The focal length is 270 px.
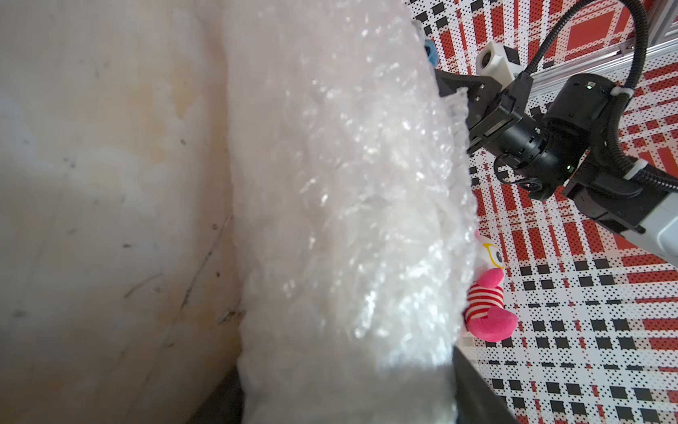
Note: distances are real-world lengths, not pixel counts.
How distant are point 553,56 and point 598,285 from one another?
477mm

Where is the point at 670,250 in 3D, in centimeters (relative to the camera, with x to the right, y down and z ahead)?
(32.9, 3.6, 25.5)

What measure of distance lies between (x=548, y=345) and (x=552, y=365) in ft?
0.116

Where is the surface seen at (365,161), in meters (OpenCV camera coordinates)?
(0.006, -0.011, 0.063)

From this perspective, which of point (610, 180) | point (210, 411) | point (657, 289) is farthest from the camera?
point (657, 289)

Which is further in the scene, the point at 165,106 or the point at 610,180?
the point at 610,180

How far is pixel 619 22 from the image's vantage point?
0.518 meters

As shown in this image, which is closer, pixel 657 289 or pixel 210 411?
pixel 210 411

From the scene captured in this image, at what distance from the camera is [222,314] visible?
9.5 centimetres

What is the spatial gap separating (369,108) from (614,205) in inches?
14.06

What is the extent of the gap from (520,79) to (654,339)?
55.9cm

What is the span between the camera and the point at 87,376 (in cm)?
6.4

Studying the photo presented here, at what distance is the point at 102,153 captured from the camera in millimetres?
70

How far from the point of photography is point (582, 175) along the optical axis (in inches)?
11.64

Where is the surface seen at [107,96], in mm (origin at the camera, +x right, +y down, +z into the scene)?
(-60, -28, 73)

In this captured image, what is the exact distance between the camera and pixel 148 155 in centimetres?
8.0

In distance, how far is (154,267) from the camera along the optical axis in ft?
0.259

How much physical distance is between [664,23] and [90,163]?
85.1 cm

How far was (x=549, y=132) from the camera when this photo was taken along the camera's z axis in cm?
31.7

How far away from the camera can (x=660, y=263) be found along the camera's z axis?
0.490 m

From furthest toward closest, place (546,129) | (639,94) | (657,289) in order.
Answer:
1. (639,94)
2. (657,289)
3. (546,129)

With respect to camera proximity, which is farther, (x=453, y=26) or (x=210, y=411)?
(x=453, y=26)
